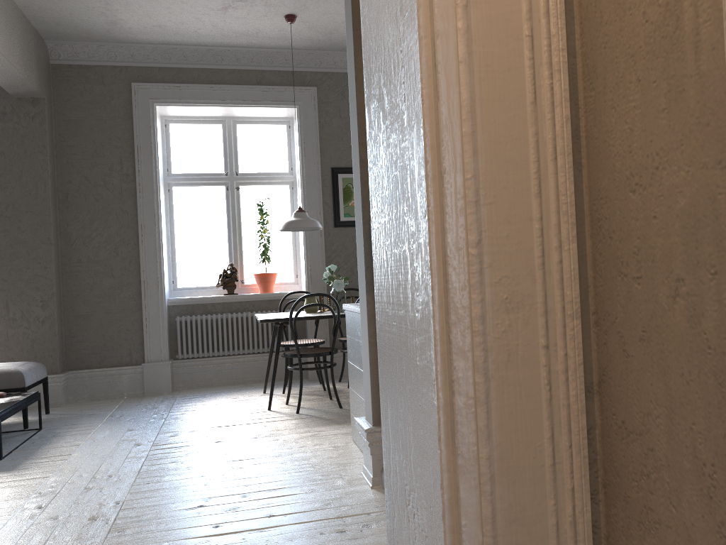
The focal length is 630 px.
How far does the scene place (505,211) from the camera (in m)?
0.87

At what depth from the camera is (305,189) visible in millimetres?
6353

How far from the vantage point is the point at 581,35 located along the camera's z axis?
0.93m

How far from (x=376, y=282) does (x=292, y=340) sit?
4.94 metres

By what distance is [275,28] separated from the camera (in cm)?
567

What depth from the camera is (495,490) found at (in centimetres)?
86

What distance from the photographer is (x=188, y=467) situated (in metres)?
3.53

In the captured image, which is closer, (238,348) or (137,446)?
(137,446)

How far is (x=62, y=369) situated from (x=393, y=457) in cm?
551

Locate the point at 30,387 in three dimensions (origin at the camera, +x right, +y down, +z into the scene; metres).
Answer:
(-2.78, 0.89, 4.86)

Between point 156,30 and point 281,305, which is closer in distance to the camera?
point 156,30

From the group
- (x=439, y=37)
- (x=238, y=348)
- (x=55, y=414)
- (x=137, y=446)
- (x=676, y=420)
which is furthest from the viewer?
(x=238, y=348)

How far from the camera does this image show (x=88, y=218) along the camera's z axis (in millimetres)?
5885

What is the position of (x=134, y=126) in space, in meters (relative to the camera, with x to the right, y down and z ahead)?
(-2.43, -1.38, 5.96)

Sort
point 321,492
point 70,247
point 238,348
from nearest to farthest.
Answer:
point 321,492, point 70,247, point 238,348

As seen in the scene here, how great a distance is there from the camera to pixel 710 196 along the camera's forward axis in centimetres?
70

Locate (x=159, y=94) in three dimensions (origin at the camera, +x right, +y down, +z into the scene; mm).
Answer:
(-2211, -1705, 6030)

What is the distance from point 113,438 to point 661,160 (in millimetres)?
4382

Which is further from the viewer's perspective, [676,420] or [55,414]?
[55,414]

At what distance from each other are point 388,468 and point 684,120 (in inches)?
31.0

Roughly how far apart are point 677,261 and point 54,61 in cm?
644

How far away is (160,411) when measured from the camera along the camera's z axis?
514cm

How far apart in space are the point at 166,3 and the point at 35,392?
319 centimetres
